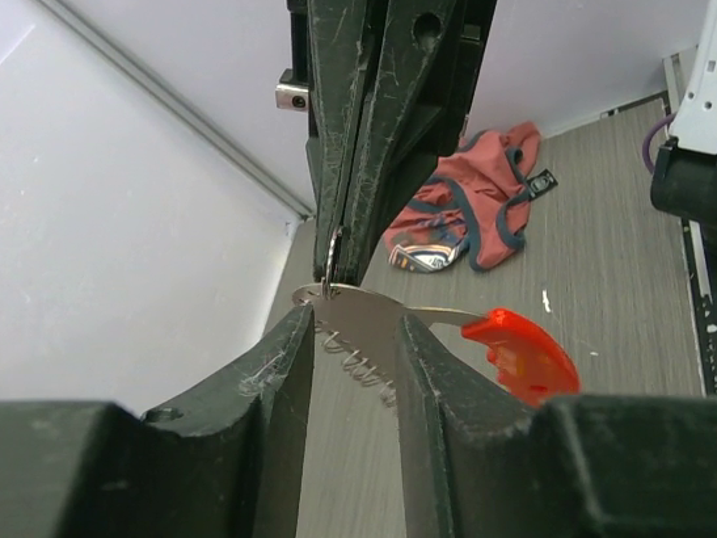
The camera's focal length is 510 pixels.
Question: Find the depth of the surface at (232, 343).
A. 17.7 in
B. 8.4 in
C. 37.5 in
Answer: C.

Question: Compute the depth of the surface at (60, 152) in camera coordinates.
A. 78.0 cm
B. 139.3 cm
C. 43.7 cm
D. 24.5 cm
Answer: A.

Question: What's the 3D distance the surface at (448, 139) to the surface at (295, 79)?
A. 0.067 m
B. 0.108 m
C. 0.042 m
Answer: A.

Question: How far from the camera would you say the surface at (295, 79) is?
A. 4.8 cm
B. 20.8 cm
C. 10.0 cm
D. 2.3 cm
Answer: B.

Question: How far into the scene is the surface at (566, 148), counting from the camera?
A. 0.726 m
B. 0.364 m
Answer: A.

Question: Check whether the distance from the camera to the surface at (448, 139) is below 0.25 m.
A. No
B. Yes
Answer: B.

